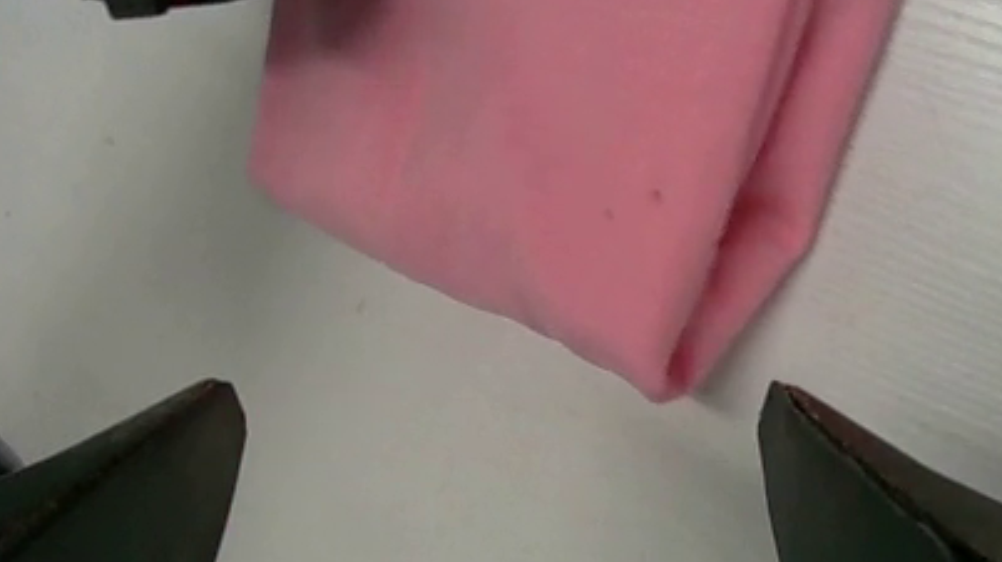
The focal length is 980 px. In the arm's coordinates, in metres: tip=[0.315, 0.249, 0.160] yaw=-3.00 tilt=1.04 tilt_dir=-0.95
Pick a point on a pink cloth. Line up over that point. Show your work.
Pink cloth: at (575, 115)
Spot straight below the gripper: (852, 353)
Error right in the picture ~ -0.061 m
Error up in the picture ~ 0.064 m
Picture right, in the arm's axes = (cos(yaw), sin(yaw)) = (cos(-3.00), sin(-3.00)) = (-0.990, -0.141)
Picture up, in the arm's axes = (-sin(yaw), cos(yaw)) = (0.141, -0.990)
Move = error right * picture right + error up * picture up = -0.061 * (-0.990, -0.141) + 0.064 * (0.141, -0.990) = (0.069, -0.055) m
New position = tip + move = (0.315, 0.249) + (0.069, -0.055) = (0.384, 0.194) m
Distance to move = sqrt(0.069**2 + (-0.055)**2) = 0.088 m
Lined up before moving (within 0.02 m)? 0.088 >= 0.02, so no
